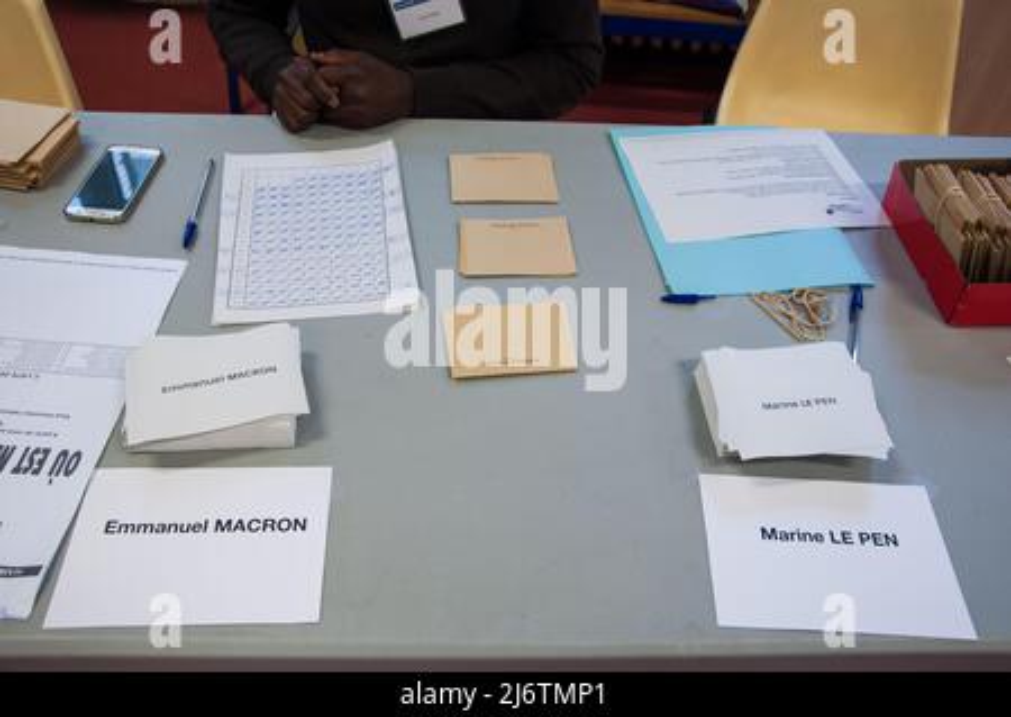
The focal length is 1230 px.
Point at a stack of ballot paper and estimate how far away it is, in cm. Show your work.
Pixel: (791, 403)
Endpoints: (699, 387), (884, 421)
Size in the image = sqrt((884 - 699)^2 + (421 - 387)^2) = 188 px
Physical size ≈ 17.0 cm
Depth = focal length * physical size / size in the image = 1230 * 17.0 / 188 = 111.2 cm
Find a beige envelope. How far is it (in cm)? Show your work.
Pixel: (508, 340)
Endpoints: (448, 340), (571, 338)
Size in the image = sqrt((571 - 448)^2 + (340 - 338)^2) = 123 px
Physical size ≈ 12.1 cm
Depth = focal length * physical size / size in the image = 1230 * 12.1 / 123 = 121.0 cm
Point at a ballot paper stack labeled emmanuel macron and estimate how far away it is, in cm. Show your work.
Pixel: (216, 392)
Endpoints: (126, 405), (302, 376)
Size in the image = sqrt((302 - 126)^2 + (405 - 376)^2) = 178 px
Physical size ≈ 15.9 cm
Depth = focal length * physical size / size in the image = 1230 * 15.9 / 178 = 109.9 cm
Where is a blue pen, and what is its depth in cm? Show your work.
Pixel: (196, 210)
Endpoints: (185, 248), (212, 160)
Size in the image = sqrt((212 - 185)^2 + (248 - 160)^2) = 92 px
Physical size ≈ 9.8 cm
Depth = focal length * physical size / size in the image = 1230 * 9.8 / 92 = 131.0 cm
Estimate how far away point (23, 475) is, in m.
1.048
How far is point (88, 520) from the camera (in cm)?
102.4
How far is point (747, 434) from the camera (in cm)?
108.4
